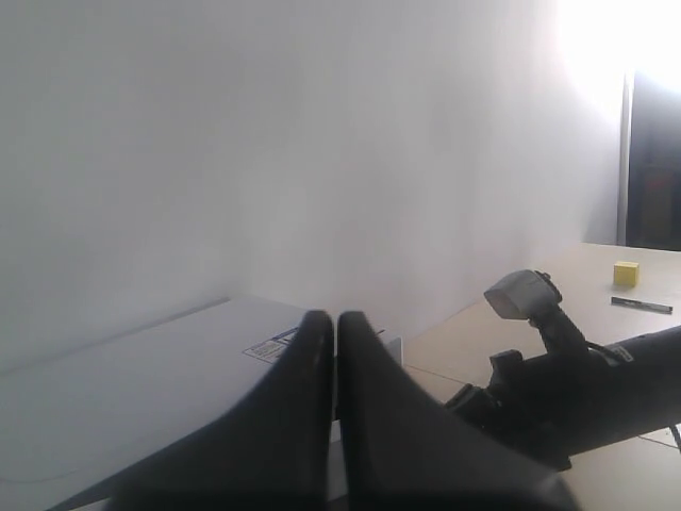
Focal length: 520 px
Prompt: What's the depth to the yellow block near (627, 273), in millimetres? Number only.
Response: 1642

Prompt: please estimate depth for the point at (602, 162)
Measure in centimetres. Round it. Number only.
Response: 224

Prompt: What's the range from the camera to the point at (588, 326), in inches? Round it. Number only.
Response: 52

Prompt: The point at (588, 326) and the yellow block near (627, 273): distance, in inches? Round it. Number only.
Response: 17

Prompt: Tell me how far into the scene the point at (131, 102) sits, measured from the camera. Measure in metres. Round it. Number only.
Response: 0.69

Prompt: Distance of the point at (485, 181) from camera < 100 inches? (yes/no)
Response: yes

